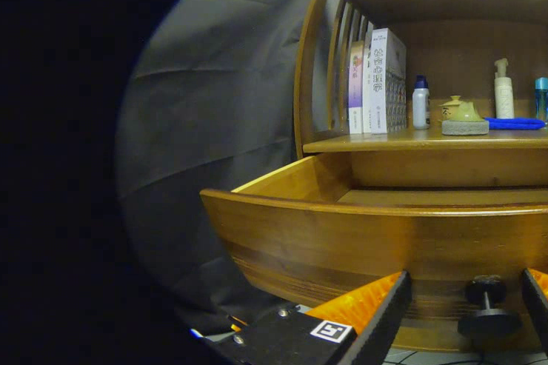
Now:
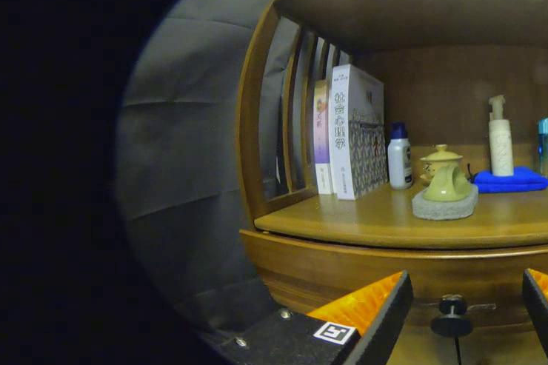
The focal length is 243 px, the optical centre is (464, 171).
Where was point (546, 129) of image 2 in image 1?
[541, 85]
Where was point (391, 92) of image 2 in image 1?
[412, 54]
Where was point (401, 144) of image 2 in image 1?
[423, 92]
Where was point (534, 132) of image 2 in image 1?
[531, 89]
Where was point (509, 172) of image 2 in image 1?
[510, 117]
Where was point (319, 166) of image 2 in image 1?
[352, 109]
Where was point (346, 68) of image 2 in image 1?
[384, 31]
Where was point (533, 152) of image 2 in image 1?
[530, 105]
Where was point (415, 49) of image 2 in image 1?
[432, 21]
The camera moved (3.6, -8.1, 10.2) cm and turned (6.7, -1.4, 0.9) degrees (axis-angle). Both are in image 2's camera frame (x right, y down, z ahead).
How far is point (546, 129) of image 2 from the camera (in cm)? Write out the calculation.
Match in image 1: (541, 85)
Lens distortion: too large to triangulate
Depth ≈ 44.9 cm
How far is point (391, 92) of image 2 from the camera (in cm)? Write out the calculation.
Match in image 1: (412, 54)
Lens distortion: too large to triangulate
Depth ≈ 53.8 cm
